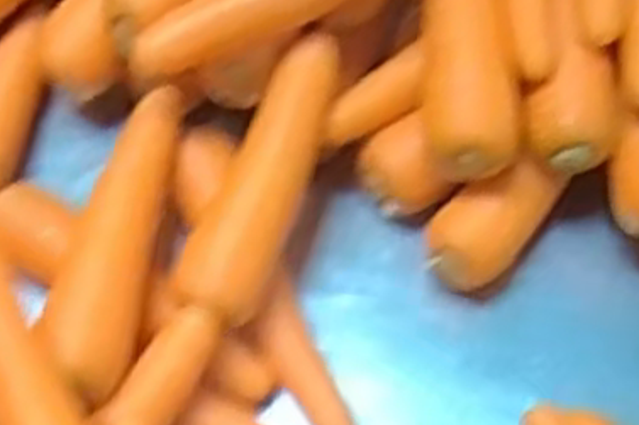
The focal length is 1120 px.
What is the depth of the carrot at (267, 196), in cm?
52.9
